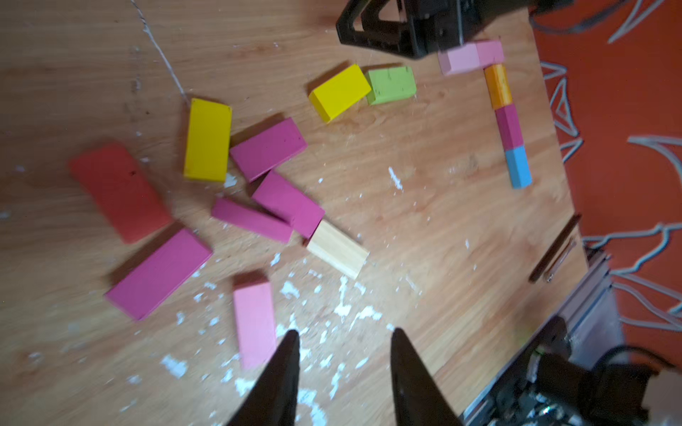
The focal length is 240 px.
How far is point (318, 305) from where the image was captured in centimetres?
22.9

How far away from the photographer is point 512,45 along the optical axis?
1.253ft

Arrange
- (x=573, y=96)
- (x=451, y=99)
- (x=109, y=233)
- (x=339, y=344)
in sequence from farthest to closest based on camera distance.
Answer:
(x=573, y=96) > (x=451, y=99) > (x=339, y=344) > (x=109, y=233)

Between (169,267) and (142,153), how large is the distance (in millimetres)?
82

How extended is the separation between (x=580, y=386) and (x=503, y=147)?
12.17 inches

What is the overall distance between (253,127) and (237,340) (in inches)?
6.71

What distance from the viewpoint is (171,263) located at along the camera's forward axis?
6.68 inches

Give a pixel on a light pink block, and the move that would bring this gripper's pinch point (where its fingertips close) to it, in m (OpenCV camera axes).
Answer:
[255, 325], offset (-0.072, 0.039, 0.097)

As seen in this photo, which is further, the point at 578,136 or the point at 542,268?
the point at 578,136

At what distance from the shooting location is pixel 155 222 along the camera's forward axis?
0.17 m

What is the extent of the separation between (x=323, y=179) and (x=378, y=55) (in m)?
0.15

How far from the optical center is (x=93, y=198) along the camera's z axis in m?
0.15

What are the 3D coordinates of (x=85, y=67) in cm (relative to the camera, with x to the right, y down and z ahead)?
(-18.1, -9.0, 16.6)

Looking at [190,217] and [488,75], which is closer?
[190,217]

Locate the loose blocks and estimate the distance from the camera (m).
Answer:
[265, 148], 0.201 m

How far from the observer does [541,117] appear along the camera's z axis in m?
0.41

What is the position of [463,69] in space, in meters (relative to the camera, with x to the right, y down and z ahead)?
(0.154, -0.167, 0.311)

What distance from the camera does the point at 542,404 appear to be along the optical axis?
352 mm

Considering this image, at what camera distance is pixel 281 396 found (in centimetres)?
6.4
